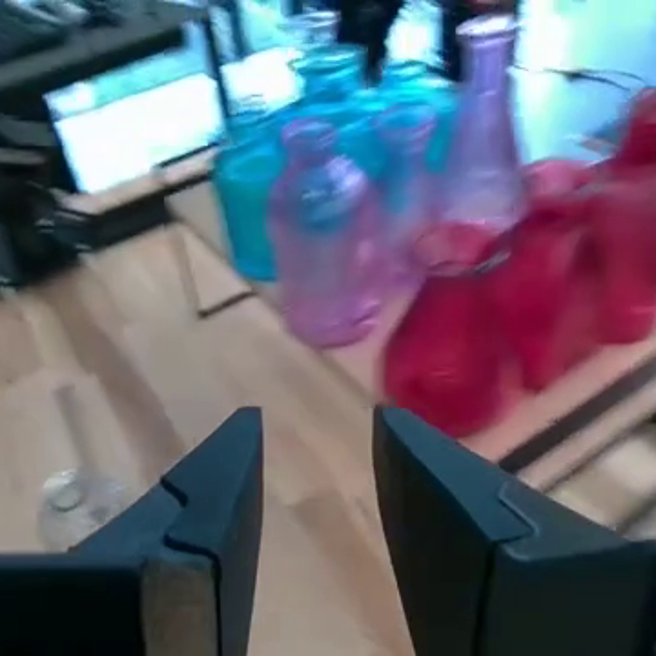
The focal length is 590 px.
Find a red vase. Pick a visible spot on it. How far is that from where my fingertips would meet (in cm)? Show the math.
Where the fingertips would meet: at (321, 432), depth ≈ 10.9 cm
Red vase: at (443, 358), depth ≈ 29.2 cm
Forward = object depth - fingertip depth = 29.2 - 10.9 = 18.3 cm
Right of the fingertips ≈ 7.8 cm
Down from the fingertips ≈ -0.5 cm
Distance = √(forward² + right² + down²) = √(18.3² + 7.8² + (-0.5)²) = 19.9 cm
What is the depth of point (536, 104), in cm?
299.7
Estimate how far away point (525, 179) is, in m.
0.281
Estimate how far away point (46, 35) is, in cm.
108.3
